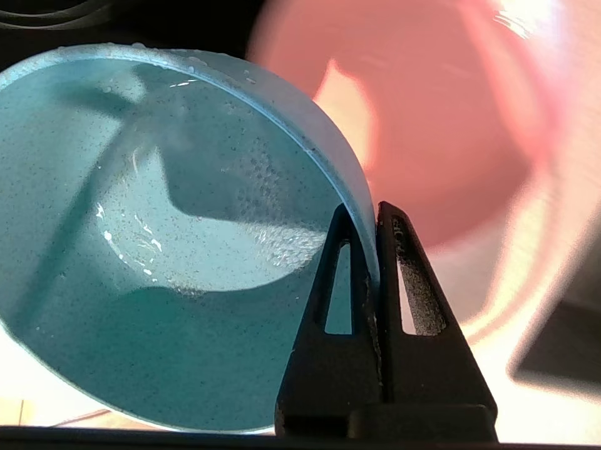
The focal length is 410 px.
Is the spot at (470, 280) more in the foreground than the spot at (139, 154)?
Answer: No.
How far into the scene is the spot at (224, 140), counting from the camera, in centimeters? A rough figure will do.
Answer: The spot at (224, 140) is at a depth of 17 cm.
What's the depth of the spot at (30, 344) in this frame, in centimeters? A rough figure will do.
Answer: The distance between the camera and the spot at (30, 344) comes out to 16 cm.
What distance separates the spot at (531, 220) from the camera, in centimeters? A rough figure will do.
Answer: The spot at (531, 220) is at a depth of 30 cm.
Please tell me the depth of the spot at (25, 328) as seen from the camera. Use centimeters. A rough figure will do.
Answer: The camera is separated from the spot at (25, 328) by 16 cm.
